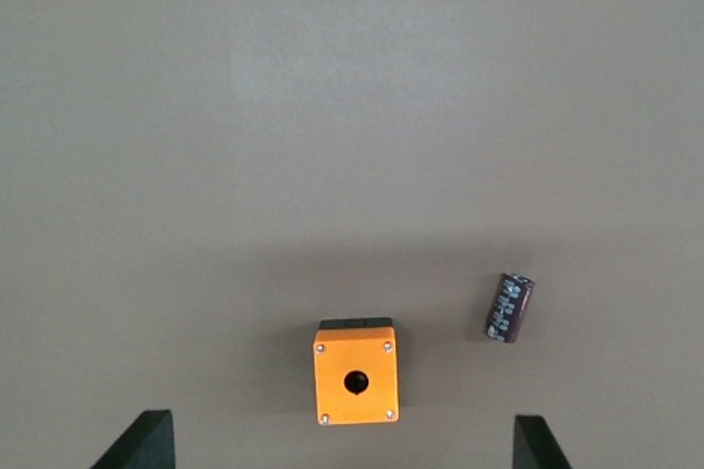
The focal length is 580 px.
Question: In a straight line, how far is the orange cube at (355, 375) from the fingertips?
Answer: The orange cube at (355, 375) lies roughly 36.6 cm from the fingertips.

Question: In a straight line, how far is the small dark cylinder at (511, 306) from the fingertips?
Answer: The small dark cylinder at (511, 306) lies roughly 40.0 cm from the fingertips.

